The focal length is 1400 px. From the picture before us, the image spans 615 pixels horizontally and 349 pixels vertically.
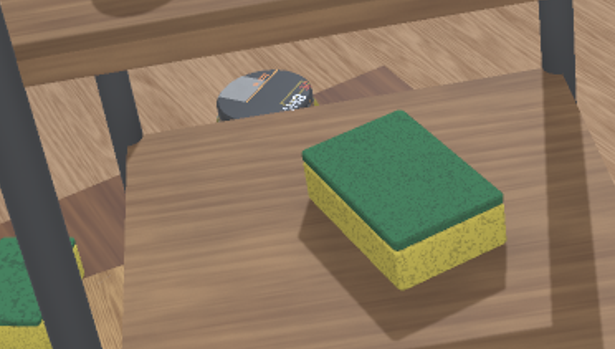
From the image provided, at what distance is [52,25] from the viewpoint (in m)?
0.516

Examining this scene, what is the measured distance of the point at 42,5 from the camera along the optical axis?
1.737 ft

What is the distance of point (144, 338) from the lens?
0.701 metres

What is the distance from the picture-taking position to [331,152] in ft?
2.466

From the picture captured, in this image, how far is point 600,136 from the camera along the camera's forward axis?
9.084ft
